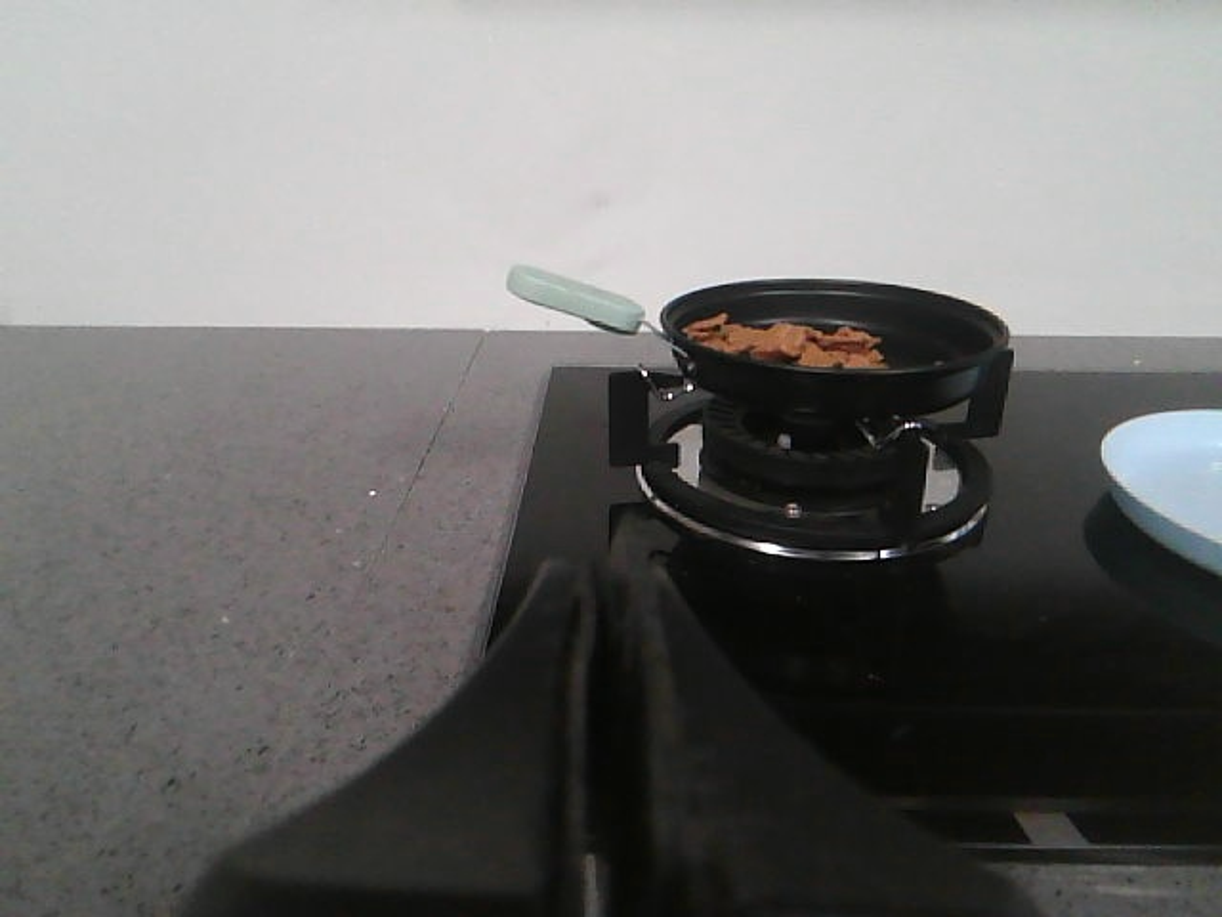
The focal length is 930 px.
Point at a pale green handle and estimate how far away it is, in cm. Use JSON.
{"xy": [608, 310], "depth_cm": 42.1}
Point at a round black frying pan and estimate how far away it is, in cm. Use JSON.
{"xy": [940, 344], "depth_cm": 49.2}
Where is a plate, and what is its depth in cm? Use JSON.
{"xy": [1159, 457], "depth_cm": 49.8}
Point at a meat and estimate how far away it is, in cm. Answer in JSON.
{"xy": [846, 348], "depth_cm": 46.1}
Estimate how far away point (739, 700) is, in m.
0.09
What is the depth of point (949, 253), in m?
0.73
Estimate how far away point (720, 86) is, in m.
0.68
